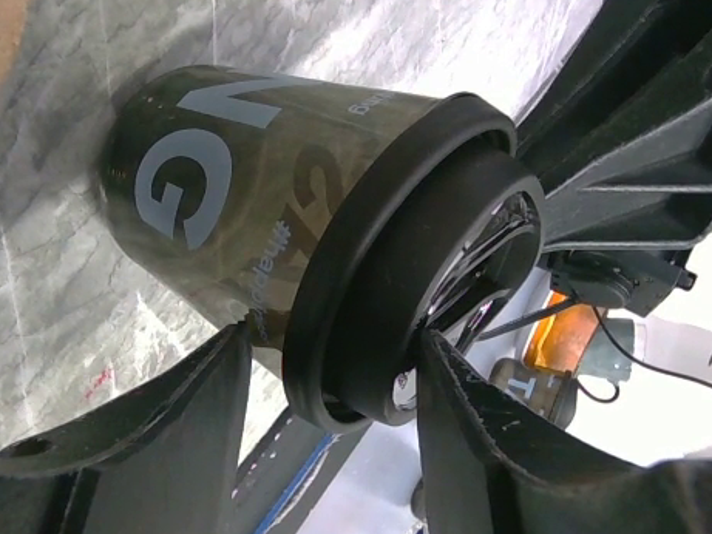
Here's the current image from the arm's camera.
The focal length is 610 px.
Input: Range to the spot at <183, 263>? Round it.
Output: 15 cm
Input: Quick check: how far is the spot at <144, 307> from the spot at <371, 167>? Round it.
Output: 13 cm
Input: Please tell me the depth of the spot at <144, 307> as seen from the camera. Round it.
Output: 21 cm
